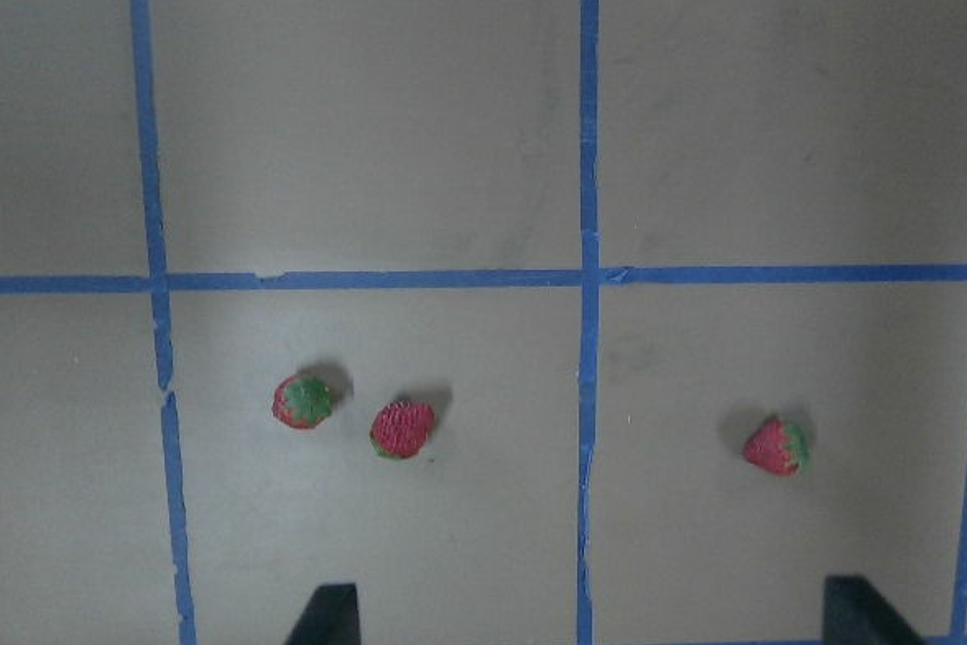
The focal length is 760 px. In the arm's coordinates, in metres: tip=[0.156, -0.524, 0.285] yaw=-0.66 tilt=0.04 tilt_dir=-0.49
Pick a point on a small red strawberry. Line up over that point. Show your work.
Small red strawberry: pixel (777, 448)
Spot straight below the gripper: (536, 374)
Gap right in the image ≈ 0.136 m
Gap up in the image ≈ -0.043 m
Image right, in the arm's axes = (cos(yaw), sin(yaw)) = (cos(-0.66), sin(-0.66)) = (0.790, -0.613)
Image up, in the arm's axes = (-sin(yaw), cos(yaw)) = (0.613, 0.790)
Move = gap right * image right + gap up * image up = 0.136 * (0.790, -0.613) + (-0.043) * (0.613, 0.790) = (0.081, -0.117) m
New position = tip + move = (0.156, -0.524) + (0.081, -0.117) = (0.237, -0.641) m
Length of the move = sqrt(0.081^2 + (-0.117)^2) = 0.142 m
Lined up to begin with (within 0.02 m)? 0.142 >= 0.02, so no
